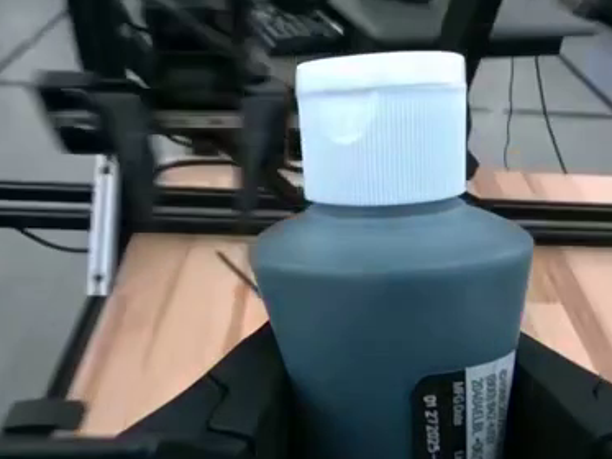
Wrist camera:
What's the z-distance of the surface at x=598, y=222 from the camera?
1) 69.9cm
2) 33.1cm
1) 69.9cm
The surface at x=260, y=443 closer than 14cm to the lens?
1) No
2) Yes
2) Yes
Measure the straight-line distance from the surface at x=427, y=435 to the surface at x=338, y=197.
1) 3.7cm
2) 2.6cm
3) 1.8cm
1) 3.7cm
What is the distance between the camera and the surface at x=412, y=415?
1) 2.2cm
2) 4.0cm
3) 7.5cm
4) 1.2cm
3) 7.5cm
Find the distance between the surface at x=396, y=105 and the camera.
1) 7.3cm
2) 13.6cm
1) 7.3cm
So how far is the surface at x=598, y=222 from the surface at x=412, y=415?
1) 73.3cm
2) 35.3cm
1) 73.3cm
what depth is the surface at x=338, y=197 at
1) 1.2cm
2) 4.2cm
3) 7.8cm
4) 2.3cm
3) 7.8cm
